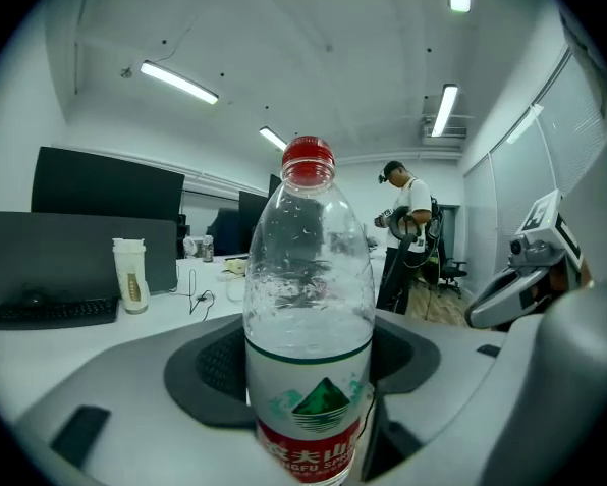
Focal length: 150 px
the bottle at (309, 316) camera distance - 6 cm
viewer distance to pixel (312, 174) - 9 cm
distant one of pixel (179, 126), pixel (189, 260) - Pixel (179, 126)
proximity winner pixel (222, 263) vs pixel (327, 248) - Pixel (327, 248)
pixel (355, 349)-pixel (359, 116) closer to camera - Pixel (355, 349)
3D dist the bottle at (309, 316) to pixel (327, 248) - 3 cm
